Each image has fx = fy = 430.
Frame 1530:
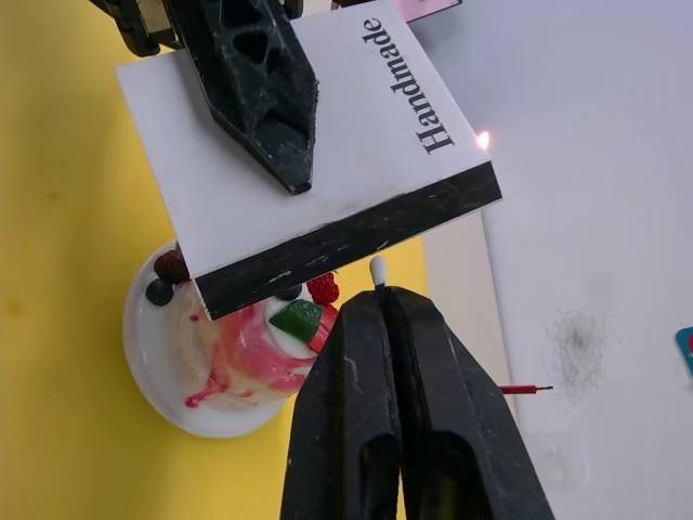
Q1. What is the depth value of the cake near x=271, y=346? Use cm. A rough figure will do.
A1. 20 cm

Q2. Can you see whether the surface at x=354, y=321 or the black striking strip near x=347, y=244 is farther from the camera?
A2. the black striking strip near x=347, y=244

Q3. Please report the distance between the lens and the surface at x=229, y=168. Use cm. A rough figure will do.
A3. 11 cm

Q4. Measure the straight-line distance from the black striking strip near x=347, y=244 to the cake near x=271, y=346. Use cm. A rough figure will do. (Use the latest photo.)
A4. 11 cm

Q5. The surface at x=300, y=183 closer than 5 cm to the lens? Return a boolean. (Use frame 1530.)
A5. false

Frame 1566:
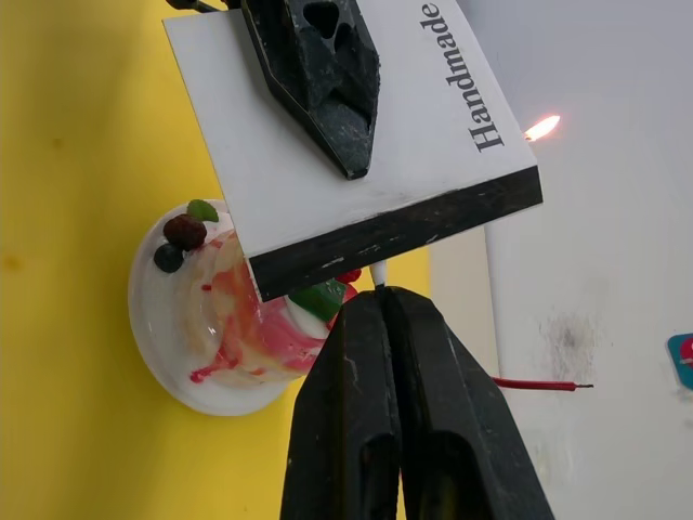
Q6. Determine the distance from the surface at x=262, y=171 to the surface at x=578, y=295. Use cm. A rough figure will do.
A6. 71 cm

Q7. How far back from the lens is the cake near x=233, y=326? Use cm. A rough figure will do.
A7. 21 cm

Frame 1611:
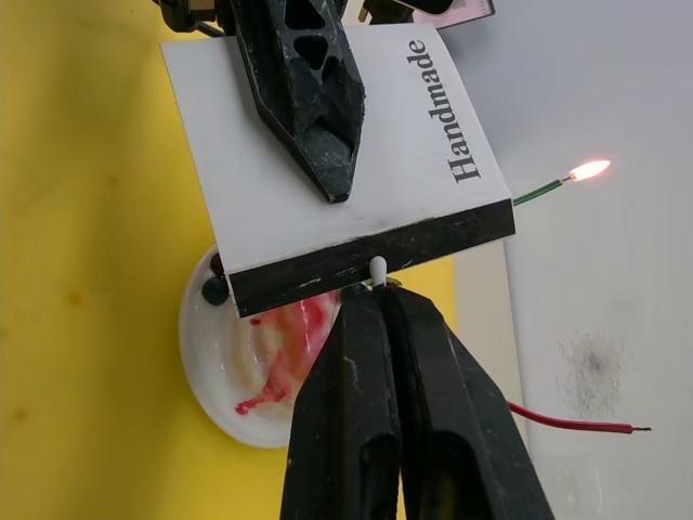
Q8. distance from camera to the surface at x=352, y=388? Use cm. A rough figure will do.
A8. 6 cm

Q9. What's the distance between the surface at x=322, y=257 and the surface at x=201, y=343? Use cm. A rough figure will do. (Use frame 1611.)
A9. 14 cm

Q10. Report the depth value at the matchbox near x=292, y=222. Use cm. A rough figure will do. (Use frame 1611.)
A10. 11 cm

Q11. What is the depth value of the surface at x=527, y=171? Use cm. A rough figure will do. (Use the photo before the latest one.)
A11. 12 cm

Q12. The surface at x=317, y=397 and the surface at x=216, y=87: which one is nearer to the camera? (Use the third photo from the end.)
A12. the surface at x=317, y=397

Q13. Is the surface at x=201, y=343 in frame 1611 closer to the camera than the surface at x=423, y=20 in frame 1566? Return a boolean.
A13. false

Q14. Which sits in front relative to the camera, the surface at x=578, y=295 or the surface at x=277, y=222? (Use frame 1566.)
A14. the surface at x=277, y=222

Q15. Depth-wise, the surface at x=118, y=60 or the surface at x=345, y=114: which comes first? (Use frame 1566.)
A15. the surface at x=345, y=114

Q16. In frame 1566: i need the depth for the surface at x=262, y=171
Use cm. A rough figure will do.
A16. 10 cm

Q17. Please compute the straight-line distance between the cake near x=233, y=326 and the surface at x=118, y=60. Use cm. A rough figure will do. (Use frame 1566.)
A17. 17 cm

